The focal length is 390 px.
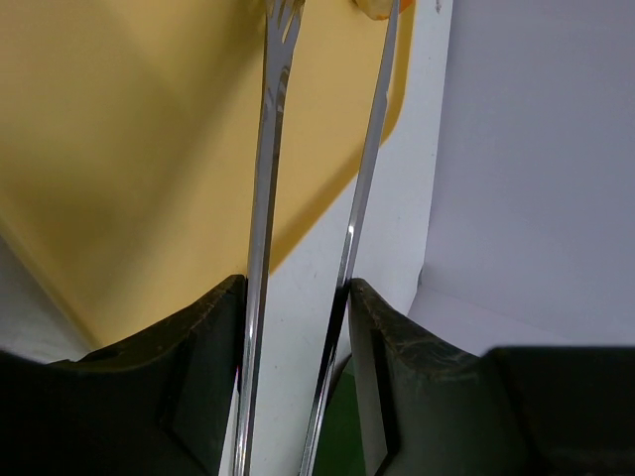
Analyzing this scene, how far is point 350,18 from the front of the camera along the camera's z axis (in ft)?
0.78

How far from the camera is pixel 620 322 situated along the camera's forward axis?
0.82 metres

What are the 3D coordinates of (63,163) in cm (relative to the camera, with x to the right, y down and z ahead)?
(-7.2, -2.3, 11.3)

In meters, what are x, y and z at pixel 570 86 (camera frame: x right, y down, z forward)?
(0.307, -0.183, 0.455)

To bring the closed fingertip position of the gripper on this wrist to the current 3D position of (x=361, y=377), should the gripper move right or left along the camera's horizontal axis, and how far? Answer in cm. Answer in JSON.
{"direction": "right", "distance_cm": 2.0}

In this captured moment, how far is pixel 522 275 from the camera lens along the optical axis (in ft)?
2.79

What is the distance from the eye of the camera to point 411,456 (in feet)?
0.22

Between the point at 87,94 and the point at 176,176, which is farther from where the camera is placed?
the point at 176,176

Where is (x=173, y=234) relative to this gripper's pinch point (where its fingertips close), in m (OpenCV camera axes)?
(-0.052, -0.020, 0.014)

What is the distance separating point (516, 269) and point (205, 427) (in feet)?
2.90

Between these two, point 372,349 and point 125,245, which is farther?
point 125,245

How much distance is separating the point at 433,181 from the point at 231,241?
0.58 meters

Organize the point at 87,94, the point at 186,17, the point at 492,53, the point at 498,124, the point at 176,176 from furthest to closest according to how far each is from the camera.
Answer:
the point at 498,124 > the point at 492,53 > the point at 176,176 > the point at 186,17 > the point at 87,94

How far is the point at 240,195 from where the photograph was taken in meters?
0.20

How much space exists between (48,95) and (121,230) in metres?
0.05

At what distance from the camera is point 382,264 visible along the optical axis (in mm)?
555

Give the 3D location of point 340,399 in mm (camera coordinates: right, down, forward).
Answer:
(40, 203, 500)

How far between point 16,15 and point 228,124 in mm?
87

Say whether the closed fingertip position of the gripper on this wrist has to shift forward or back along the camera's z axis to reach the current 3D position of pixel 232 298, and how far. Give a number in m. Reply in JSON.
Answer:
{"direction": "back", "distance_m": 0.021}

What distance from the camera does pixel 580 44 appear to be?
1.351 feet

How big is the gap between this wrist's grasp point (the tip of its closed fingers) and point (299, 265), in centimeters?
14.7

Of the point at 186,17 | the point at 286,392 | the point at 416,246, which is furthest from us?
the point at 416,246

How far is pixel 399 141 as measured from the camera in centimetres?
42.9

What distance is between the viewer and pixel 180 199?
16.0 cm

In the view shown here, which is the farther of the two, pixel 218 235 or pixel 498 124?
pixel 498 124

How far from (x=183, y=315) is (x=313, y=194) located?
0.593 feet

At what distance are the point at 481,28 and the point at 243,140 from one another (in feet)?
1.32
